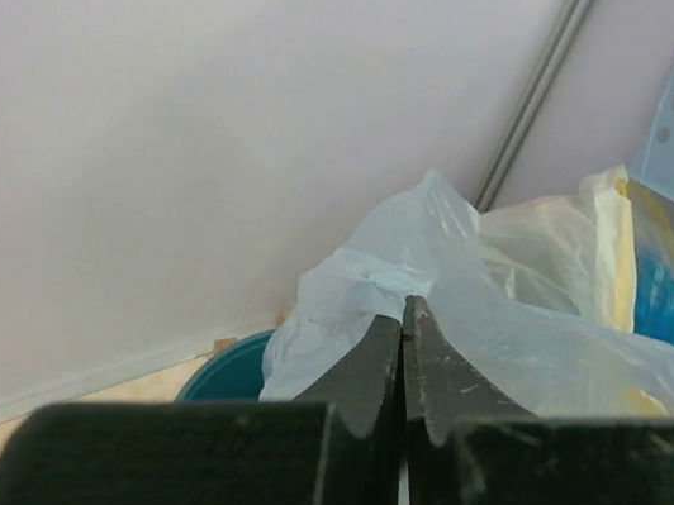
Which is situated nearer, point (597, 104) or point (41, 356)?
point (41, 356)

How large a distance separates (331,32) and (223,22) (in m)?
0.123

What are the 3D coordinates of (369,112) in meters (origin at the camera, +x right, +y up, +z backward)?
(0.043, 0.181, -0.701)

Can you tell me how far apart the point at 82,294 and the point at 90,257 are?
2.11 inches

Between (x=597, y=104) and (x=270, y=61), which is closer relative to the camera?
(x=270, y=61)

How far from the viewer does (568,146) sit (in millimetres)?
816

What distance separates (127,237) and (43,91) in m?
0.189

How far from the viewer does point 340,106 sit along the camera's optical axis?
669mm

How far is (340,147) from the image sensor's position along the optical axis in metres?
0.716

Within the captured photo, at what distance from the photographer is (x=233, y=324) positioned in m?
0.848

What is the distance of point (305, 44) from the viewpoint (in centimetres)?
58.8

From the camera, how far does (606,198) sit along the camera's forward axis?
55.4 cm

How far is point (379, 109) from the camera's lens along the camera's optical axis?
70.5 cm

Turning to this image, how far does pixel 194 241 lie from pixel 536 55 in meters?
0.565

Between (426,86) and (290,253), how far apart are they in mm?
304

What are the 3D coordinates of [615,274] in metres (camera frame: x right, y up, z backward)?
(0.251, -0.020, -0.467)

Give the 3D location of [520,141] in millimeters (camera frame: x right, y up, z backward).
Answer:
(306, 187, -880)

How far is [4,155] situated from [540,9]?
669 mm

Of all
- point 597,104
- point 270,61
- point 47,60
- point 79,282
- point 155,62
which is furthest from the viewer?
point 597,104

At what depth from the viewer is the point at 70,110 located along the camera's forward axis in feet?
1.677

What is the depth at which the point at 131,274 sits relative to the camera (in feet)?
2.212

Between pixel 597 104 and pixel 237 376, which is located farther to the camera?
pixel 597 104

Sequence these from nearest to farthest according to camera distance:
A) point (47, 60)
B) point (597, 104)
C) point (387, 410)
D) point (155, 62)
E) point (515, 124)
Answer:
point (387, 410), point (47, 60), point (155, 62), point (597, 104), point (515, 124)
